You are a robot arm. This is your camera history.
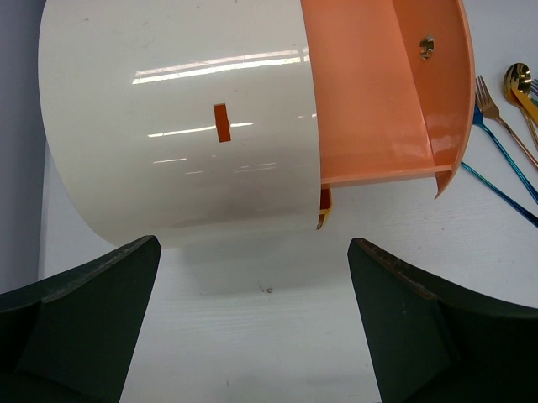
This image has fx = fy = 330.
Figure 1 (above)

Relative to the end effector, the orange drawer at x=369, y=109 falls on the right.
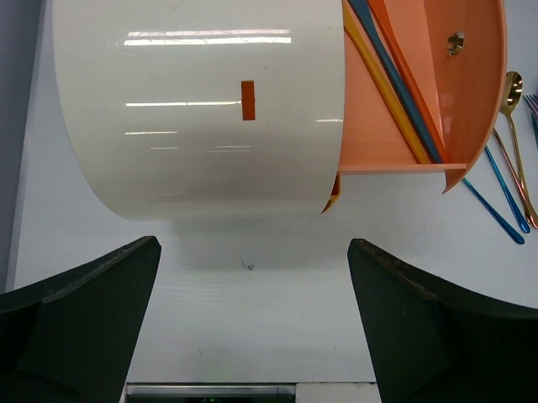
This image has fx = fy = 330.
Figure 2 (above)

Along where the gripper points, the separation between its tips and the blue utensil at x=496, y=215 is 186 mm.
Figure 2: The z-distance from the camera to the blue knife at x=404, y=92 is 255 mm.
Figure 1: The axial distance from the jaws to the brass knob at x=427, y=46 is 157 mm.
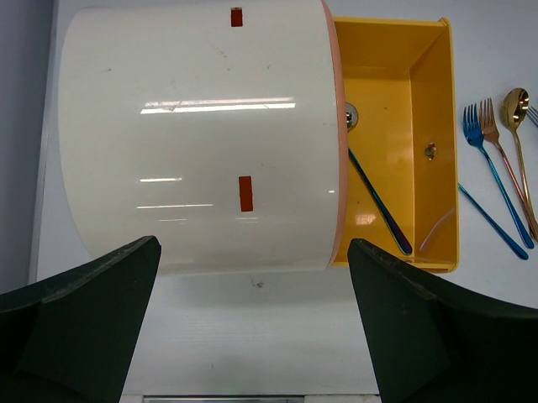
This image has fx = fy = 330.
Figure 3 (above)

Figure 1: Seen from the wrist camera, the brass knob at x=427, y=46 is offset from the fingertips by 122 mm to the right.
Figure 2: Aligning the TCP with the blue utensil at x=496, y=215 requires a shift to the right.
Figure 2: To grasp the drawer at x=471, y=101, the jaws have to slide right.
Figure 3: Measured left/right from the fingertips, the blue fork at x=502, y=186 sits 329 mm to the right.
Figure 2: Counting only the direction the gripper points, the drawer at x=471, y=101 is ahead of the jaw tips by 120 mm.
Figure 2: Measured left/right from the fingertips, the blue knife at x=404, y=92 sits 113 mm to the right.
